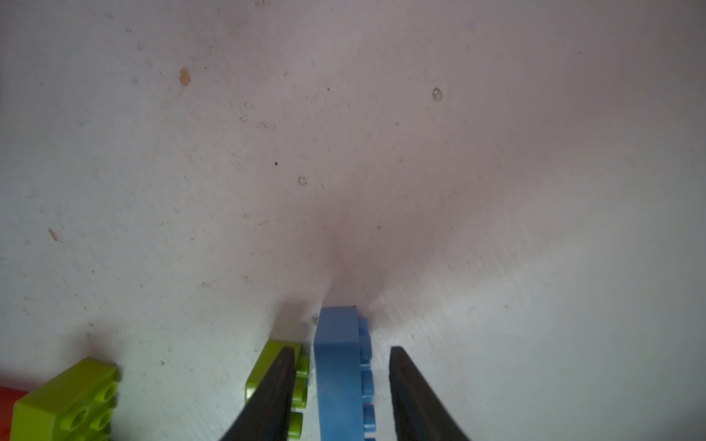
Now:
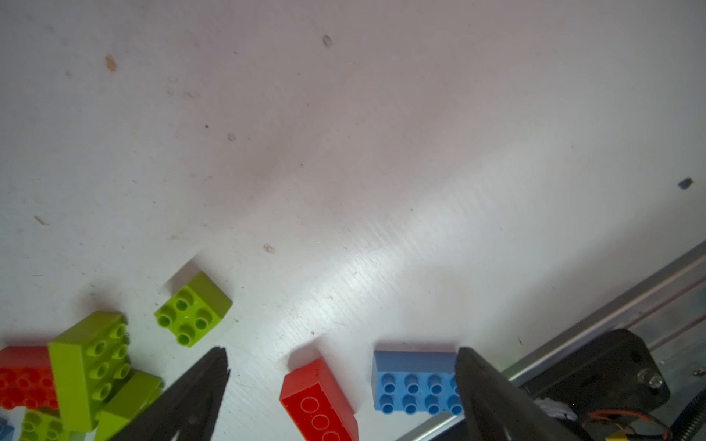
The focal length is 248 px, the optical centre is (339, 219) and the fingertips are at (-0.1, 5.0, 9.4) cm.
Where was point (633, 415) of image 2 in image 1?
out of view
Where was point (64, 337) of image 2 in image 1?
[40, 393]
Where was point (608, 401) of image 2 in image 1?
out of view
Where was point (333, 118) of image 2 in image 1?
[429, 181]
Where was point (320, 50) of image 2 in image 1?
[427, 104]
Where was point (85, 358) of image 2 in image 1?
[56, 432]
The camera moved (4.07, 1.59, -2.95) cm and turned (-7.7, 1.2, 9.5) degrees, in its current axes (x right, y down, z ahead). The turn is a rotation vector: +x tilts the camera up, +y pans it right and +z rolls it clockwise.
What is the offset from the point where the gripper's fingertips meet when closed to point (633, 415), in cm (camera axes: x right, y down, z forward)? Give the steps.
Same point in image 1: out of view, so can't triangulate
Estimated depth ≈ 17.7 cm
Right of the camera ≈ 21.0 cm
Down from the camera ≈ 13.0 cm
From the fingertips = (right, down, depth) − fingertips = (21.0, 13.0, 17.7) − (-0.1, 5.0, 9.4) = (21.1, 8.0, 8.3) cm
Between the fingers? no
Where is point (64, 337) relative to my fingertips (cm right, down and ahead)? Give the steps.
Same point in image 1: (40, 393)
Lens distortion: small
With the camera's turn undone = (40, 393) rotated by (7.7, -1.2, -9.5) degrees = (84, 393)
Disparity in y = 393 − 337 = 56 px
Pixels from centre = 393 − 219 = 174 px
Depth = (focal length × move down − pixels from centre × move ahead) ÷ disparity = (248 × 1.59 − 174 × (-2.95)) ÷ 56 = (394.32 − (-513.3)) ÷ 56 = 907.62 ÷ 56 = 16.2 cm
Right of the camera ≈ -18.0 cm
Down from the camera ≈ 7.2 cm
From the fingertips = (right, down, depth) − fingertips = (-18.0, 7.2, 16.2) − (-0.1, 5.0, 9.4) = (-17.9, 2.2, 6.8) cm
Between the fingers? no
